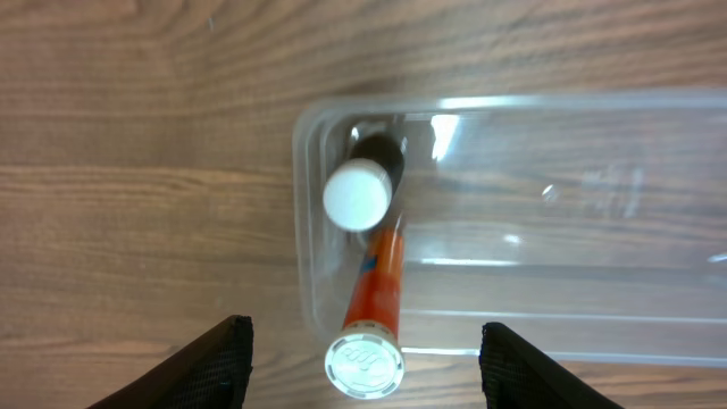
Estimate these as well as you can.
<question>how far from the white cap @ (357, 193) are the gripper tips right now
(Unit: centimetres) Round it. Say it as you would aloud.</question>
<answer>eight centimetres</answer>
